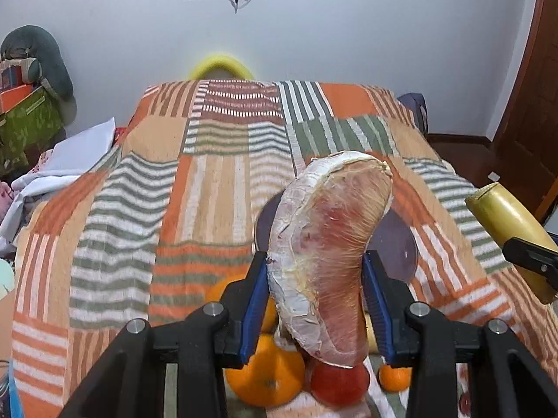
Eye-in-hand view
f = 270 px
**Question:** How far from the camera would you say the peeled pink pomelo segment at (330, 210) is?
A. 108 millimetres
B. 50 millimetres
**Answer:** A

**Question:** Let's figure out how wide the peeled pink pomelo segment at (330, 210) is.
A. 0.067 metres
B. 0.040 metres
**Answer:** B

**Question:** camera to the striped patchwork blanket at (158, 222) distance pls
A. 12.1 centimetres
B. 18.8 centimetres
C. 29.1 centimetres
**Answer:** C

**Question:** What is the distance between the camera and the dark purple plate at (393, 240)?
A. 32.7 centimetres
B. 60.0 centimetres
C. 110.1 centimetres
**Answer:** A

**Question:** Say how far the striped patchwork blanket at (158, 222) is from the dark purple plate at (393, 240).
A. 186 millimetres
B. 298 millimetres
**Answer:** B

